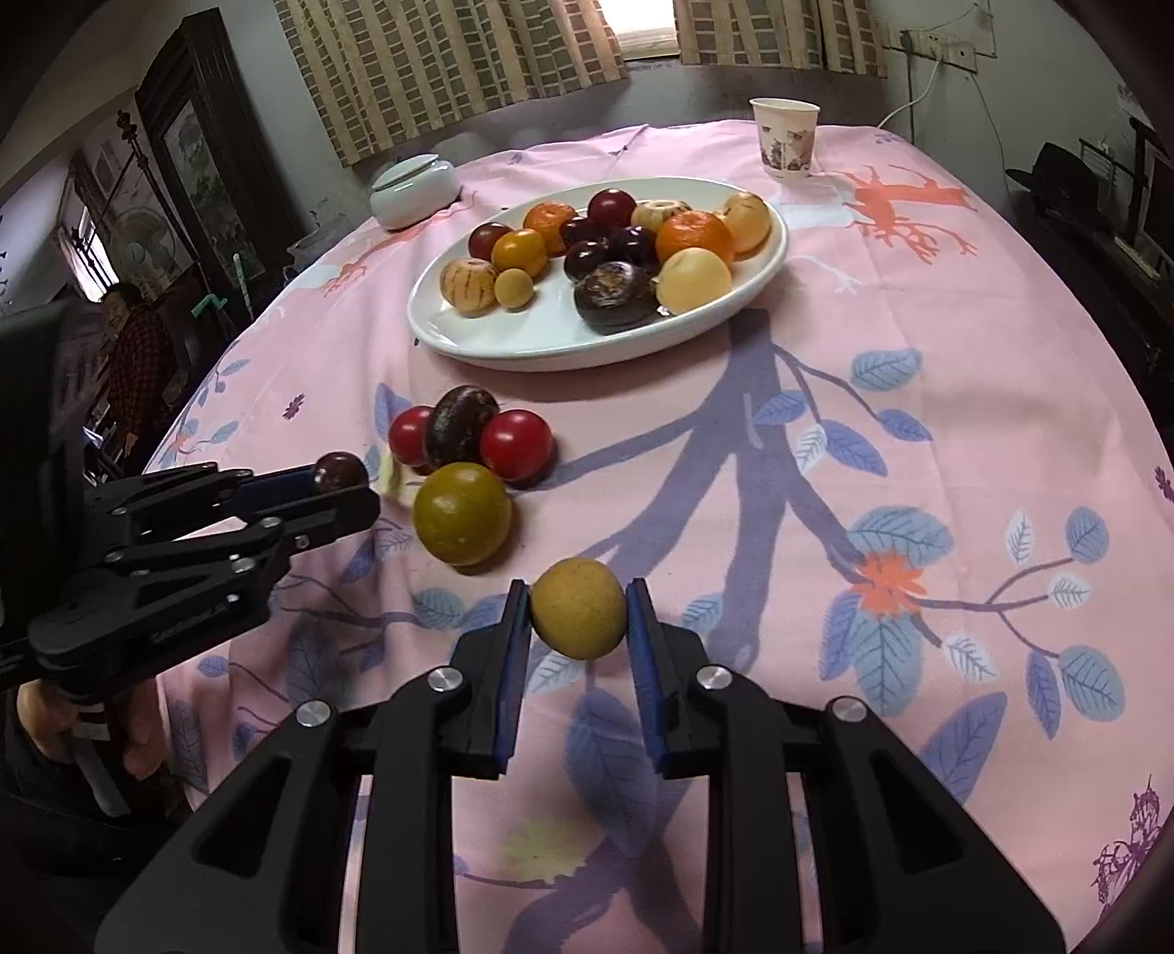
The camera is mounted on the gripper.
To get the green fruit seen at x=462, y=511 over to the pale yellow fruit seen at x=695, y=276, would it have to go right or left in the image? Right
Moving the dark wrinkled fruit seen at x=458, y=419 horizontally to reach the pale yellow fruit seen at x=695, y=276: right or left? Right
Picture-wise, does getting the green fruit seen at x=462, y=511 to the pale yellow fruit seen at x=695, y=276 require moving it down or up? Up
I'm curious, is the green fruit seen at x=462, y=511 narrower than 18 mm? Answer yes or no. No
